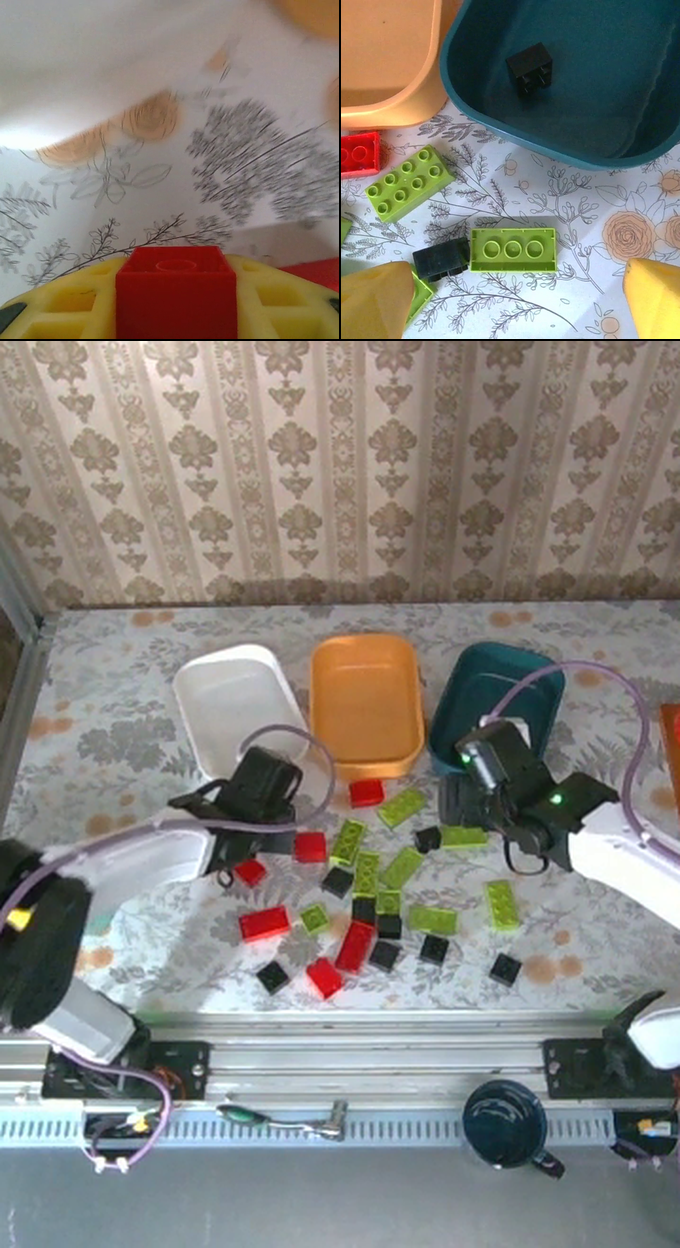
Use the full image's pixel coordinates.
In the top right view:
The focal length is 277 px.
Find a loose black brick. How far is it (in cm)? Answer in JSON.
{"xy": [439, 259], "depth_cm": 18.8}
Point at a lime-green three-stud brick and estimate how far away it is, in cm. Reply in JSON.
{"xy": [513, 249], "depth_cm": 20.8}
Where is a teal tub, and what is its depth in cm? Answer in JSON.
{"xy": [626, 106], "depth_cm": 22.9}
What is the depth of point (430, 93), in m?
0.20
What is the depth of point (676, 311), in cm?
6.5
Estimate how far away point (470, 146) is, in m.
0.24
